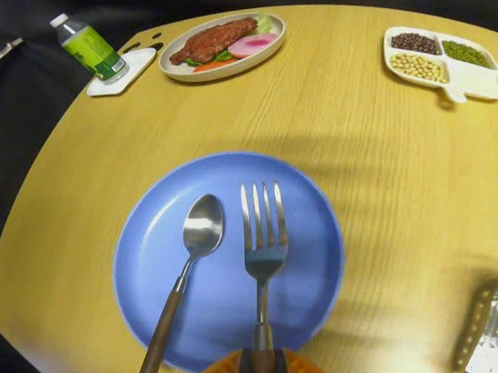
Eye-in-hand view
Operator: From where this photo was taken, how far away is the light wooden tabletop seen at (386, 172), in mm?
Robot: 244 mm
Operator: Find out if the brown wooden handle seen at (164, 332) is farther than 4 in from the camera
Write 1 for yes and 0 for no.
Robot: 1
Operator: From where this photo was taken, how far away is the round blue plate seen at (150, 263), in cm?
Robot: 26.1 cm
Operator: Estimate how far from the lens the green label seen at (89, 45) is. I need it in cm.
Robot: 41.4 cm
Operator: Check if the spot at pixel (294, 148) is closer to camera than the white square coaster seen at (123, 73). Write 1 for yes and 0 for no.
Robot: 1
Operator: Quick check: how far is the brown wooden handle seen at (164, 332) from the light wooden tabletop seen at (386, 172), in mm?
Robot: 241 mm
